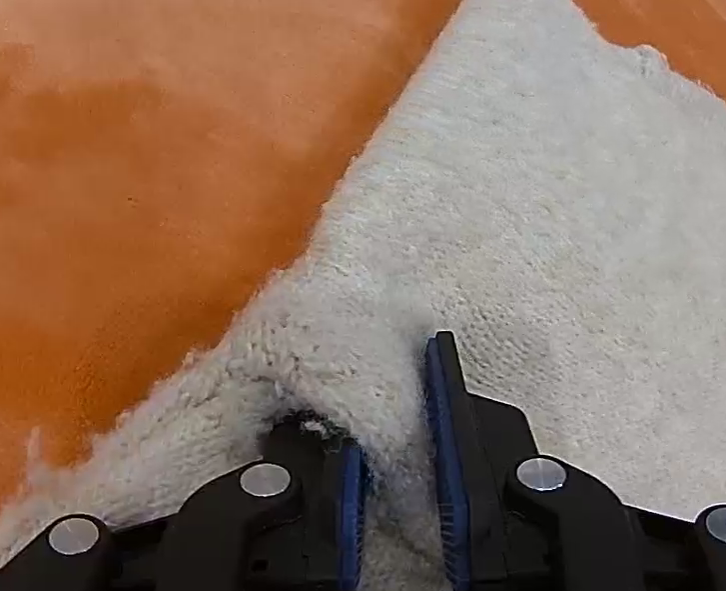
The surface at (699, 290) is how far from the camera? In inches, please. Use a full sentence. From the lens, the surface at (699, 290) is about 6.6 inches away.
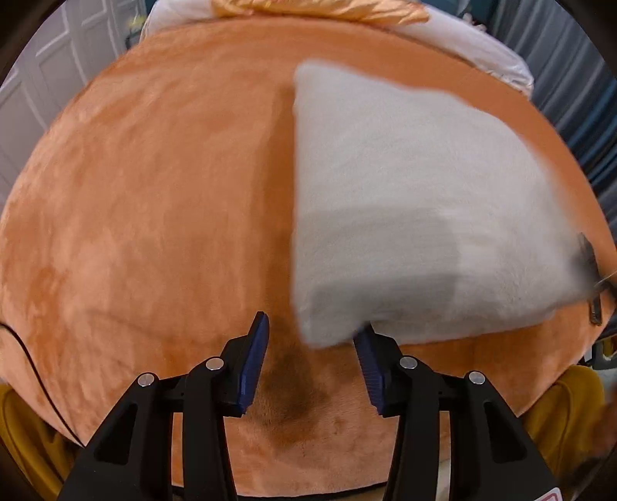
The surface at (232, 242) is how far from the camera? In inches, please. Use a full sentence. From the lens, the surface at (232, 242) is about 6.0 inches away.
